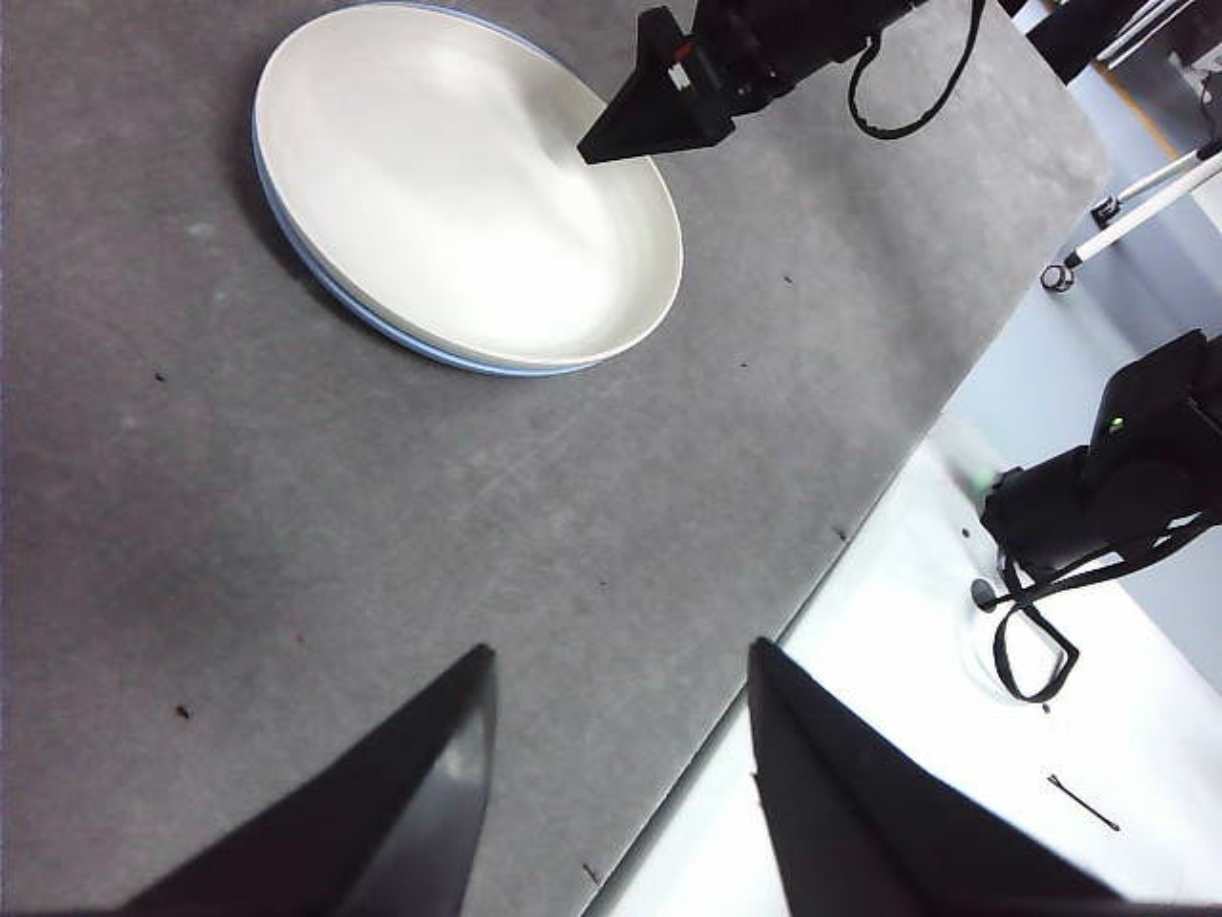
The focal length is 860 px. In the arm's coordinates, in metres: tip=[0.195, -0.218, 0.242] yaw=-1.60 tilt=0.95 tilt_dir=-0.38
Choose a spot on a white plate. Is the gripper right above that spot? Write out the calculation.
White plate: pixel (430, 186)
Where the gripper would land: (347, 835)
Gap right in the picture ≈ -0.007 m, ignoring height (the point only appears right of the landing spot because of the viewpoint)
Gap up in the picture ≈ 0.281 m
Picture right, in the arm's axes = (cos(yaw), sin(yaw)) = (cos(-1.60), sin(-1.60)) = (-0.029, -1.000)
Picture up, in the arm's axes = (-sin(yaw), cos(yaw)) = (1.000, -0.029)
Move = gap right · picture right + gap up · picture up = -0.007 · (-0.029, -1.000) + 0.281 · (1.000, -0.029) = (0.281, -0.001) m
New position = tip + move = (0.195, -0.218) + (0.281, -0.001) = (0.476, -0.219) m
Length of the move = √(0.281² + (-0.001)²) = 0.281 m
Lined up (within 0.02 m)? 0.281 ≥ 0.02, so no
